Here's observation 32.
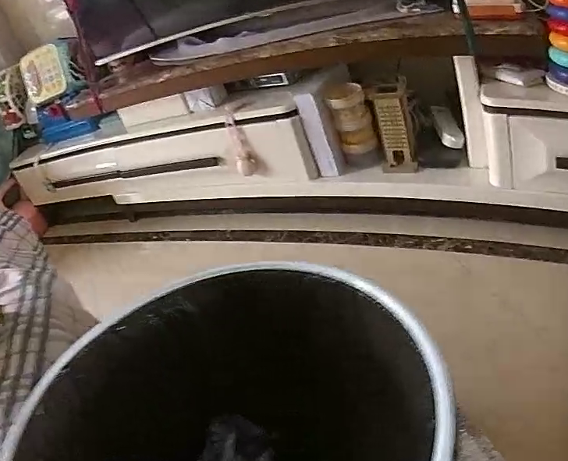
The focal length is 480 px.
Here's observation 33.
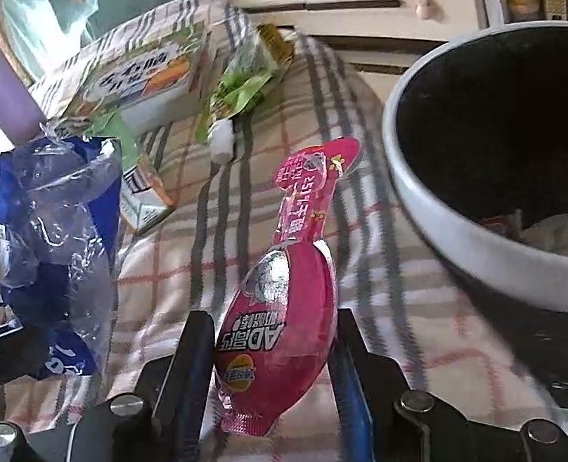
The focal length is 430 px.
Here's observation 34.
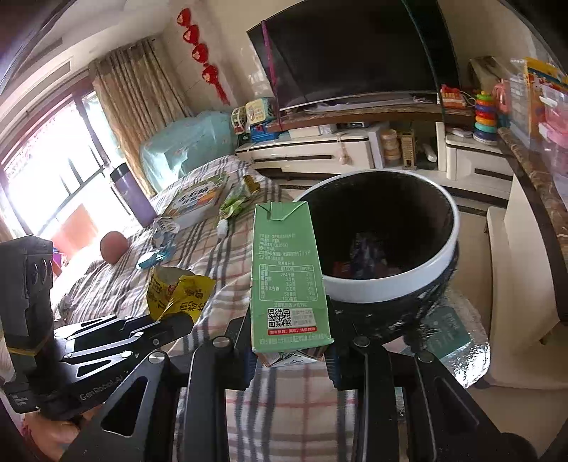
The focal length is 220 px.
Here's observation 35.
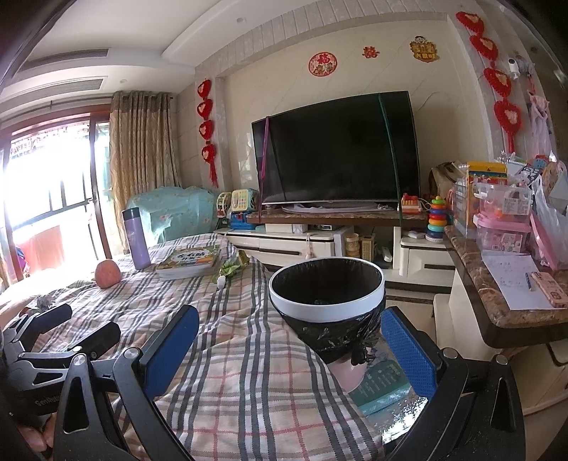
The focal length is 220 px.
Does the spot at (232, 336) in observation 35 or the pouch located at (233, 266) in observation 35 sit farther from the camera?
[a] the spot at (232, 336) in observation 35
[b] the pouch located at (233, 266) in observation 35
[b] the pouch located at (233, 266) in observation 35
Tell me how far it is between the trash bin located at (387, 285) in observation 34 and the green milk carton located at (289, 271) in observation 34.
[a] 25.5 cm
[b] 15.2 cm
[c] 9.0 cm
[c] 9.0 cm
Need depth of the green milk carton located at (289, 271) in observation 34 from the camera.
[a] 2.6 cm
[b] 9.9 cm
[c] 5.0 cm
[b] 9.9 cm
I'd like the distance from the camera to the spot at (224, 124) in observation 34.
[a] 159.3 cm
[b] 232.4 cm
[a] 159.3 cm
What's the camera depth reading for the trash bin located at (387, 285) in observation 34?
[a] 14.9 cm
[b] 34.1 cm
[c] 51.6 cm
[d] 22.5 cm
[a] 14.9 cm
